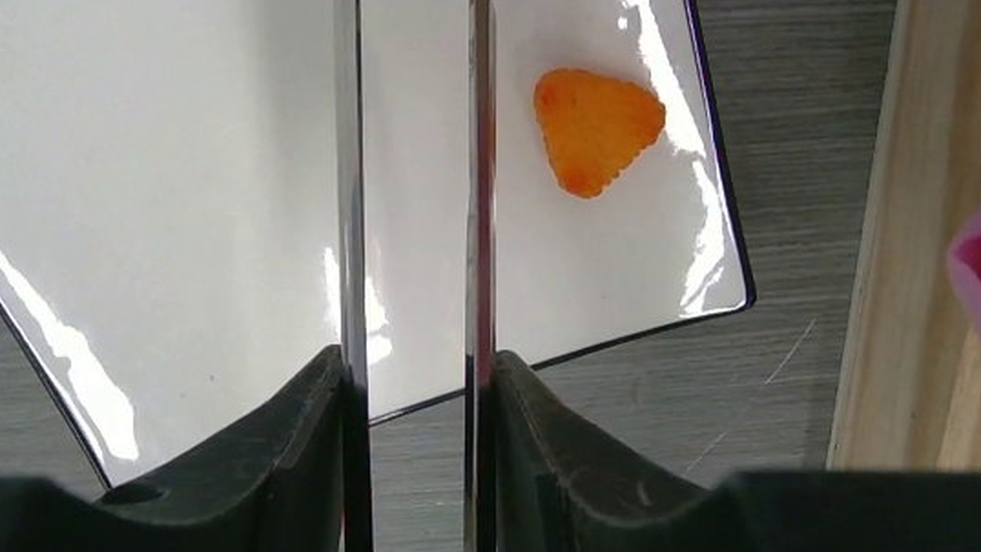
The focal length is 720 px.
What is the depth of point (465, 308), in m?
0.22
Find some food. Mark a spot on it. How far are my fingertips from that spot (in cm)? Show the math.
Where the fingertips would meet: at (419, 363), depth ≈ 14.9 cm
Food: at (598, 122), depth ≈ 19.0 cm
Forward = object depth − fingertip depth = 19.0 − 14.9 = 4.1 cm
Right of the fingertips ≈ 4.7 cm
Down from the fingertips ≈ -5.9 cm
Total distance = √(forward² + right² + down²) = √(4.1² + 4.7² + (-5.9)²) = 8.6 cm
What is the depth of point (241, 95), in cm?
19.6
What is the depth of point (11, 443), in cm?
24.7
